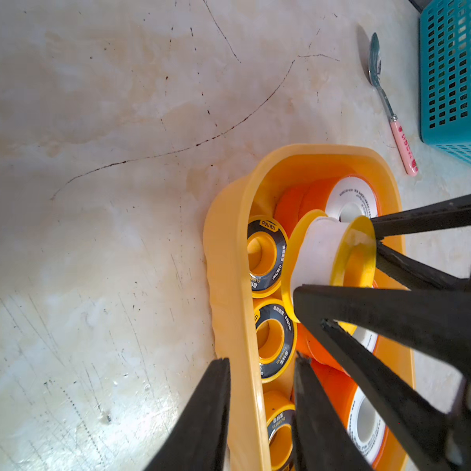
What planar nudge makes the fingers point straight at the spoon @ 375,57, in millimeters? No need to be exact.
137 mm to the right, 114 mm up
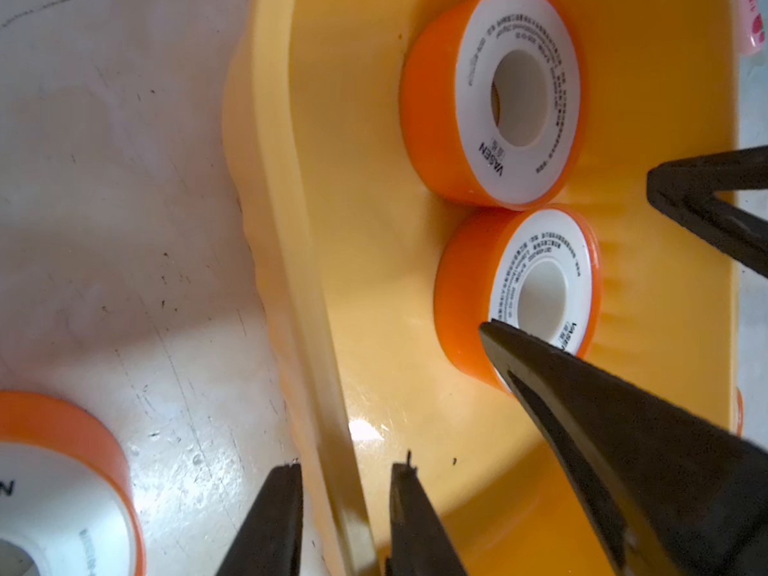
What planar nudge makes the fingers point straight at the orange sealing tape roll @ 517,269, in millimeters? No need to be exact.
65 mm to the right, 13 mm up
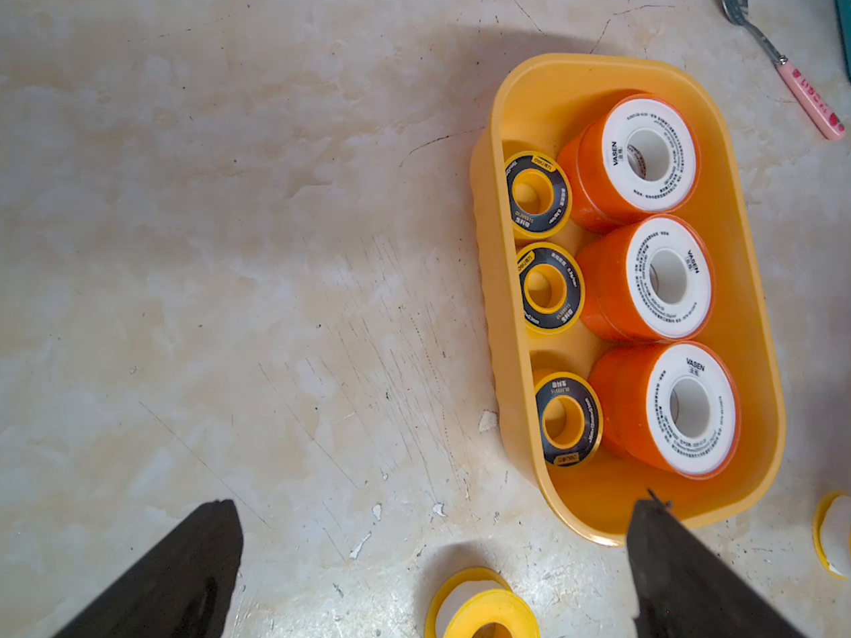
What planar nudge makes the fingers point straight at the yellow roll @ 482,628, in millimeters? No need to be exact.
33 mm to the right, 181 mm down
